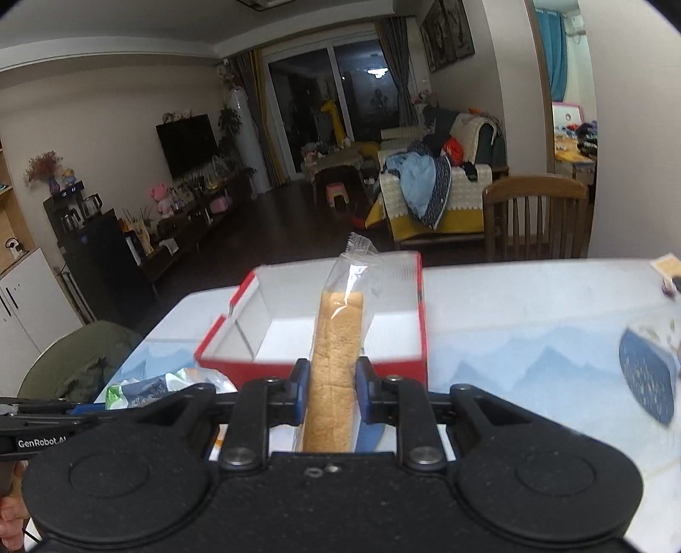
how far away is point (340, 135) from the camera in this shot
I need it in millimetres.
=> That's 4326 mm.
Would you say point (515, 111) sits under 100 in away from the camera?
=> yes
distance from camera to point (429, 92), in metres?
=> Approximately 3.744 m.
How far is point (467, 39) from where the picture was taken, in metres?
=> It's about 1.627 m away.
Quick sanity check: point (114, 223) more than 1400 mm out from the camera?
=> yes
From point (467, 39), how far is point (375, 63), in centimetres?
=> Somewhere around 265.3 cm.
